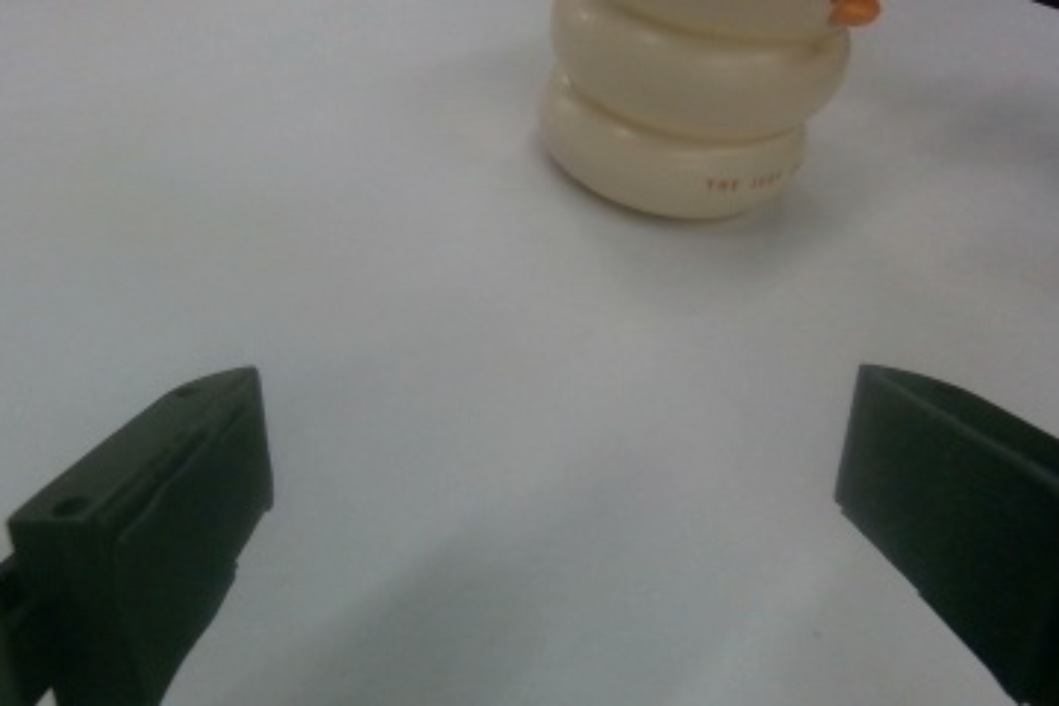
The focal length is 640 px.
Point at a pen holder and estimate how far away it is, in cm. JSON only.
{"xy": [692, 80], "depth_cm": 19.1}
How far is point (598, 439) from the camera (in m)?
0.166
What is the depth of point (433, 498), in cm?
15.1
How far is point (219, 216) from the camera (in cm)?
21.2
